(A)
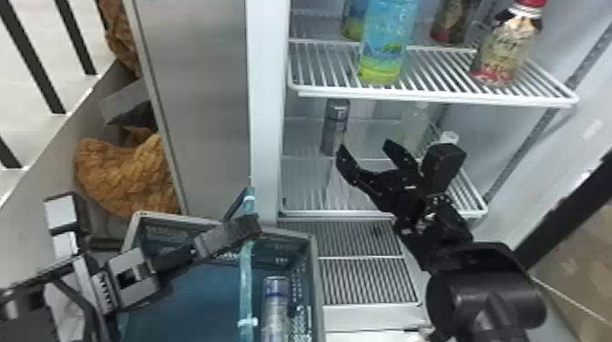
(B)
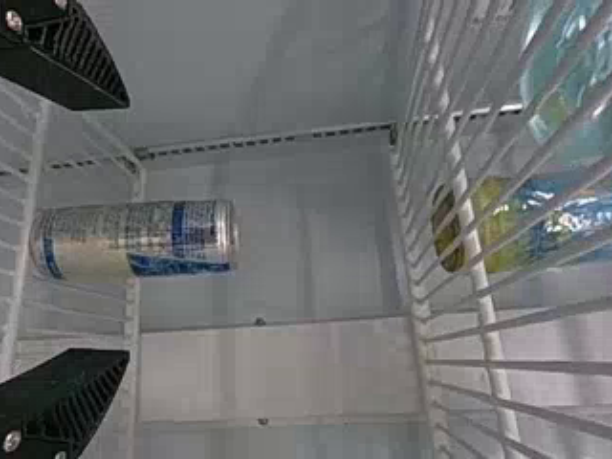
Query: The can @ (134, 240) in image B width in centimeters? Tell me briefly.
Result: 4.9 centimeters or so.
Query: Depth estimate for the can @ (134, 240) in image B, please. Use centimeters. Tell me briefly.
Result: 27.2 centimeters, roughly.
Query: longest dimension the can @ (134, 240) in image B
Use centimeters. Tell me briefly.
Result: 13.4 centimeters.
